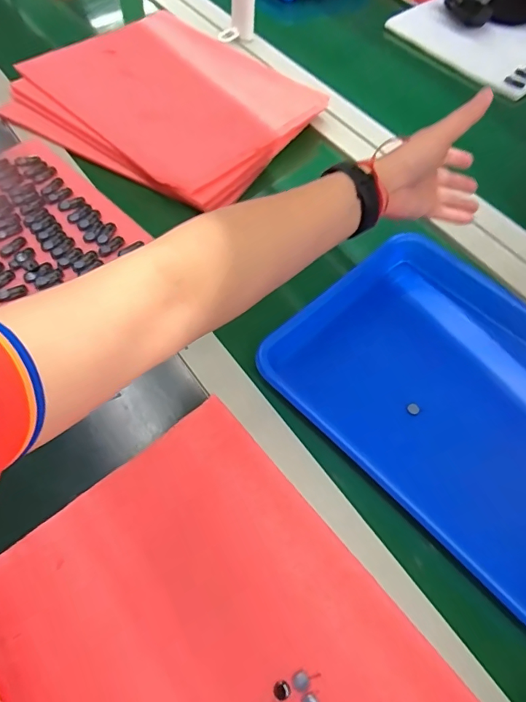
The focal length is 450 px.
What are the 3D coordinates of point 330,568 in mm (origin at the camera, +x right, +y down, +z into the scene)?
(51, 164, 337)

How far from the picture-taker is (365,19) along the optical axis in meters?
0.88

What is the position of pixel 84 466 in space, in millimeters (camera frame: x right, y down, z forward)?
(-152, 98, 380)

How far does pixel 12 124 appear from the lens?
1.982 feet

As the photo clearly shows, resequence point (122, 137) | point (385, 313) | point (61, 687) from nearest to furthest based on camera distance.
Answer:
point (61, 687) < point (385, 313) < point (122, 137)

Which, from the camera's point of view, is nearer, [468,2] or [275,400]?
[275,400]

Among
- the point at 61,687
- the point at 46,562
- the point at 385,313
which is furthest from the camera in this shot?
the point at 385,313

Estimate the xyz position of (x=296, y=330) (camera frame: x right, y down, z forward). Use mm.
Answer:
(33, -20, 439)

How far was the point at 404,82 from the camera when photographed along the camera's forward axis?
89.5cm

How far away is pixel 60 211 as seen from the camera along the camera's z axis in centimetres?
51.7

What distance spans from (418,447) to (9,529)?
0.35 meters

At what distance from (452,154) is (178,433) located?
394 mm

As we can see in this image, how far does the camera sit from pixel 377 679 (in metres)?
0.30

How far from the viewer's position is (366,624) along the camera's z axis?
32.0cm

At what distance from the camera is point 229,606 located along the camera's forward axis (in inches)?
12.99

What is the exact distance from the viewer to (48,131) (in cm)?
58.9

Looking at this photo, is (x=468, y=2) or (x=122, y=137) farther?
(x=468, y=2)

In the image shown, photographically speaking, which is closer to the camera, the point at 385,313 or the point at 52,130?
the point at 385,313

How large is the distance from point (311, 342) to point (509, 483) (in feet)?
0.72

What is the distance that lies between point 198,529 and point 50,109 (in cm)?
56.9

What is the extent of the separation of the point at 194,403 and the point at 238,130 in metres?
0.37

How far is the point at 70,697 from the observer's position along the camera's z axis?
0.30 m

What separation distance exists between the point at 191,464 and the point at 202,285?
0.534 ft
